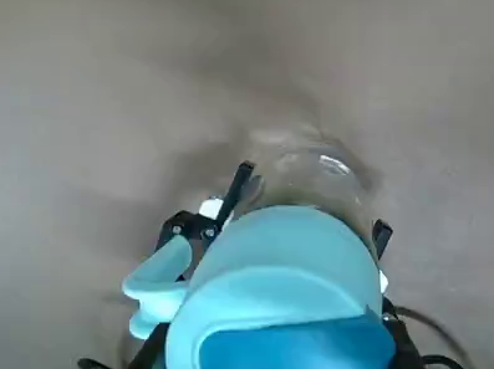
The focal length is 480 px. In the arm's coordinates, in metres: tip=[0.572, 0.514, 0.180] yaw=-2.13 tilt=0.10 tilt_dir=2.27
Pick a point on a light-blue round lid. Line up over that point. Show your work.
Light-blue round lid: pixel (283, 276)
Spot straight below the gripper: (283, 335)
Offset right in the image ≈ 0.003 m
Offset up in the image ≈ 0.033 m
Image right, in the arm's axes = (cos(yaw), sin(yaw)) = (cos(-2.13), sin(-2.13)) = (-0.531, -0.848)
Image up, in the arm's axes = (-sin(yaw), cos(yaw)) = (0.848, -0.531)
Move = offset right × image right + offset up × image up = 0.003 × (-0.531, -0.848) + 0.033 × (0.848, -0.531) = (0.026, -0.020) m
Target = tip + move = (0.572, 0.514) + (0.026, -0.020) = (0.598, 0.494) m
Distance to move = √(0.026² + (-0.020)²) = 0.033 m
Already lined up (within 0.02 m)? 0.033 ≥ 0.02, so no
